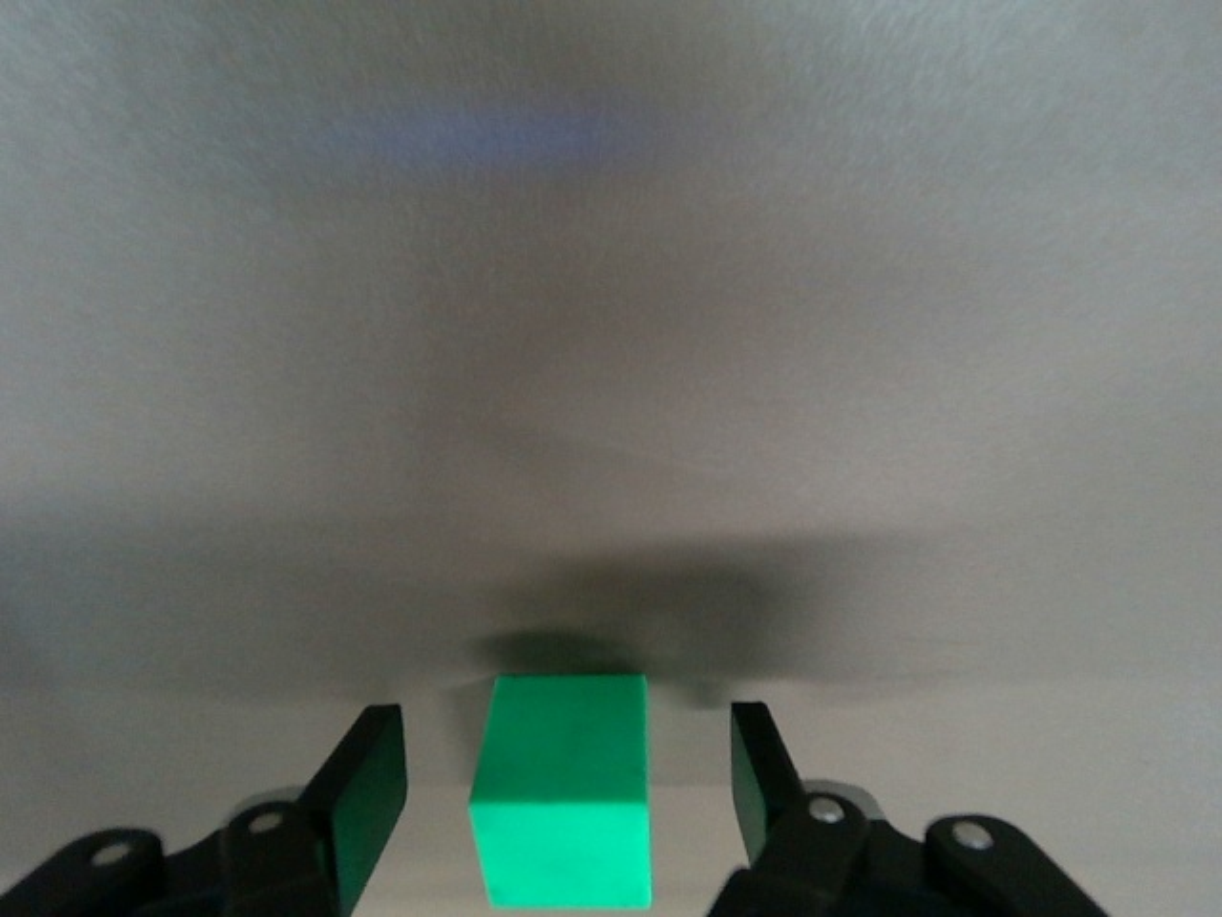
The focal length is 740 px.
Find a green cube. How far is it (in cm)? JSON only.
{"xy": [562, 784], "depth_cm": 14.6}
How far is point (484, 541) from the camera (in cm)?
15.3
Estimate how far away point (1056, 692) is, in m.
0.168
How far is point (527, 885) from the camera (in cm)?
15.2
